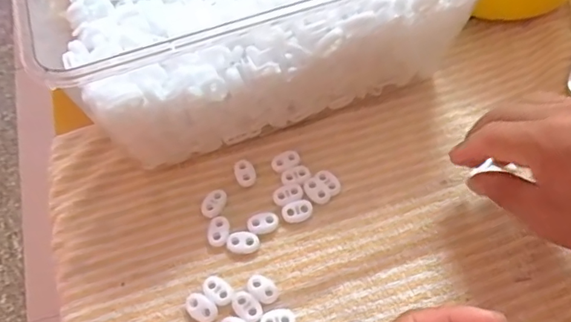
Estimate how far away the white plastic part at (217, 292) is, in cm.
32.0
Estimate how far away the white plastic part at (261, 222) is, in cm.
34.6
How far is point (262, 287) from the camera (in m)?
0.318
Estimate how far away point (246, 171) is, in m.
0.364
